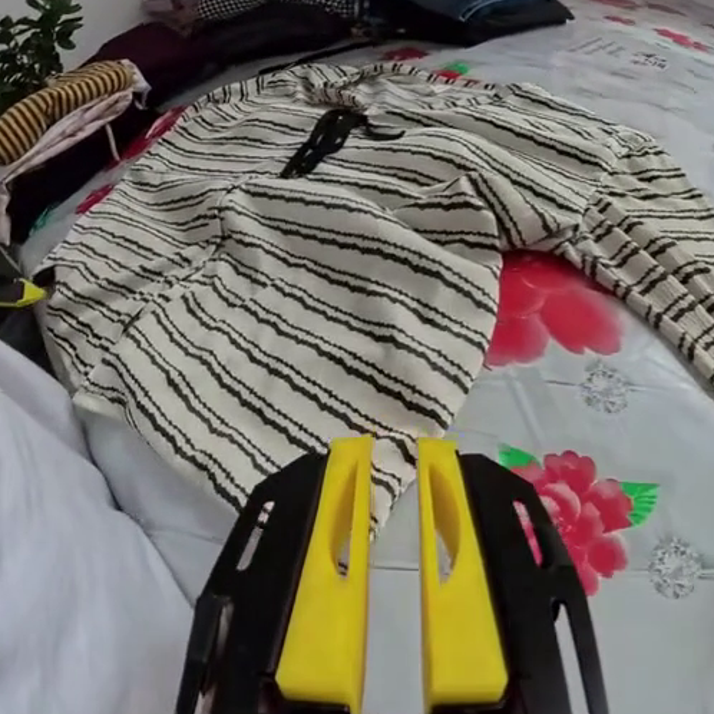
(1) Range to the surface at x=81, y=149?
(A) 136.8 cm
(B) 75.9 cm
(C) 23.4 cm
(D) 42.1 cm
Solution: B
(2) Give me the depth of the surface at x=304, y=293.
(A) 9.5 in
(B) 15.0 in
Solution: B
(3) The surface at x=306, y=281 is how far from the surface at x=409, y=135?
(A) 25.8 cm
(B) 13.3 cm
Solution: A
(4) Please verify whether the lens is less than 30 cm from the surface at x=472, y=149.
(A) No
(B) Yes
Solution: A
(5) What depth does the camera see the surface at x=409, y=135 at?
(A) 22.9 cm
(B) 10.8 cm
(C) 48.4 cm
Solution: C
